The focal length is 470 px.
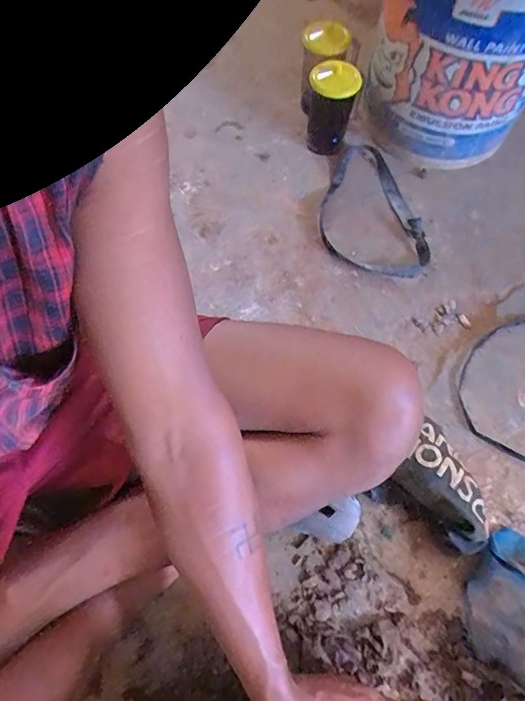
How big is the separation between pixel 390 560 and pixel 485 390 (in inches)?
10.58

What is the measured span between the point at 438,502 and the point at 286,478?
0.23 m

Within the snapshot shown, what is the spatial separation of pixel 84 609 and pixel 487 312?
658 mm

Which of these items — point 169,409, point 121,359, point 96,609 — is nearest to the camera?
point 121,359

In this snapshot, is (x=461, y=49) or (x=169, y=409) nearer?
(x=169, y=409)

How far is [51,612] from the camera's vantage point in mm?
425

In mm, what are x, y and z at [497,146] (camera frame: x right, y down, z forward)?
(469, -406, 940)

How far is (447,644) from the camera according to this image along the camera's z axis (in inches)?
20.23

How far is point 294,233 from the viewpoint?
77.6cm

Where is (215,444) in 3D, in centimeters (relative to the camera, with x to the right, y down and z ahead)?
(-3.6, 7.1, 35.3)

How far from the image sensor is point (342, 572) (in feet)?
1.80

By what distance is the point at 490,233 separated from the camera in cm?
79.9

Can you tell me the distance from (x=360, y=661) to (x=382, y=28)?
0.90 metres

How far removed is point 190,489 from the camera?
0.35 m

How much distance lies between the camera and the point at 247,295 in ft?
2.37

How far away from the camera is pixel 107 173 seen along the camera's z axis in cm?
24.9

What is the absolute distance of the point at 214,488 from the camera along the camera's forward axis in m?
0.36

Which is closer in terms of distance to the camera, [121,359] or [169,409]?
[121,359]

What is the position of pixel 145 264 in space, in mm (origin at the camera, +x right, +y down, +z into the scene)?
(-71, -52, 284)

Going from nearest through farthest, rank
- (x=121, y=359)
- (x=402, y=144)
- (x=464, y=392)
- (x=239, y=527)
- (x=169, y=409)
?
(x=121, y=359)
(x=169, y=409)
(x=239, y=527)
(x=464, y=392)
(x=402, y=144)

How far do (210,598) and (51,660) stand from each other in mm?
169

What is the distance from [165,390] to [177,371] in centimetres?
1.5

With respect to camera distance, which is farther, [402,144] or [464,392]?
[402,144]
